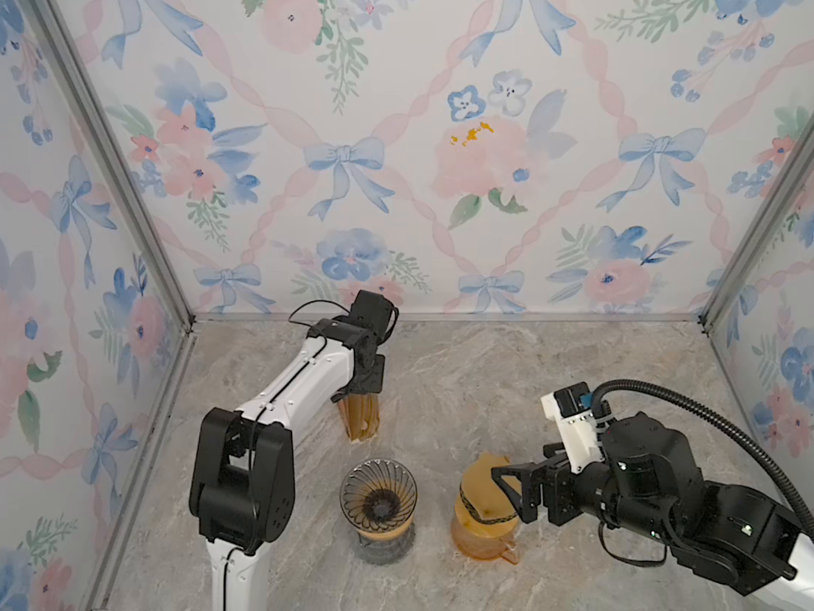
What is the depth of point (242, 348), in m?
1.196
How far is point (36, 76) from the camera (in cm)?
80.4
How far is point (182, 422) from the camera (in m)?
1.064
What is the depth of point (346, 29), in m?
0.844
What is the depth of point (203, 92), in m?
0.908
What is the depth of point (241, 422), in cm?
56.7
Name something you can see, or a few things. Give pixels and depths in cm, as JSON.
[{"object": "orange glass carafe", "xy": [488, 548], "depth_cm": 90.0}]
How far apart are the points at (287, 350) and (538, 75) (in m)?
0.712
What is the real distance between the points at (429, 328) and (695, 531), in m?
0.809
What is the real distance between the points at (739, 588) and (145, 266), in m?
1.131
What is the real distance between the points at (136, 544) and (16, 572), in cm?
18.4
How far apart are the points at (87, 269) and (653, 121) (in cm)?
100.3
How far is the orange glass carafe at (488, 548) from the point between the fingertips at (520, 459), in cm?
27.4
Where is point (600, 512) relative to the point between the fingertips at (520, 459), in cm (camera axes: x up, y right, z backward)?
-3.7, 6.0, 12.0
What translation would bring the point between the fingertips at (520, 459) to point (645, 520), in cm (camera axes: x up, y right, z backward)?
-3.3, 8.8, 16.4
